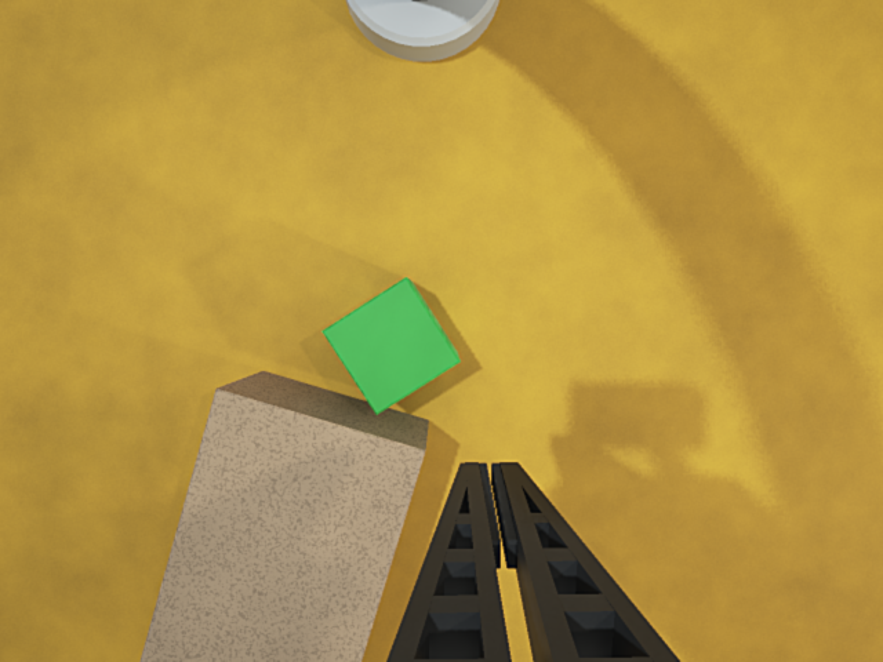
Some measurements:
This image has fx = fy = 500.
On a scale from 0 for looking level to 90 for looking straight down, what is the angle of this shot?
87 degrees
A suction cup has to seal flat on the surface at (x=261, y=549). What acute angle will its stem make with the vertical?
0 degrees
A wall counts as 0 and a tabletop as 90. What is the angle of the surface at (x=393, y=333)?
90 degrees
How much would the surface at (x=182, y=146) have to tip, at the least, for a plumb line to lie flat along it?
90 degrees
